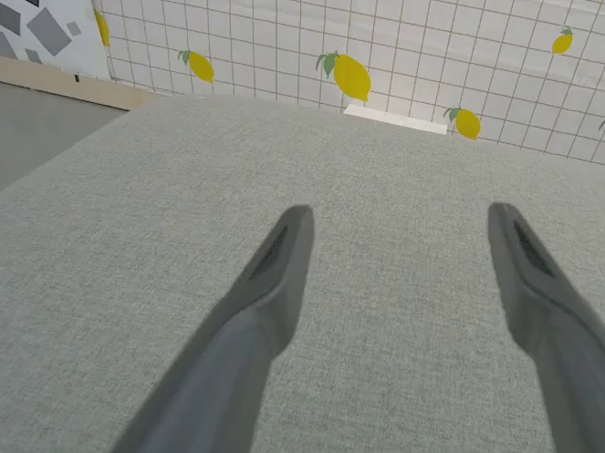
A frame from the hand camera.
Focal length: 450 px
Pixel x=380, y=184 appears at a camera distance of 33 cm.
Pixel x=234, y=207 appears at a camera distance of 31 cm.
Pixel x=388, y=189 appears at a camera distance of 33 cm.
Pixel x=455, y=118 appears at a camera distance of 88 cm.
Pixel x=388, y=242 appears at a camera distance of 28 cm.
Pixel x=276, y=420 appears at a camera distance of 20 cm.
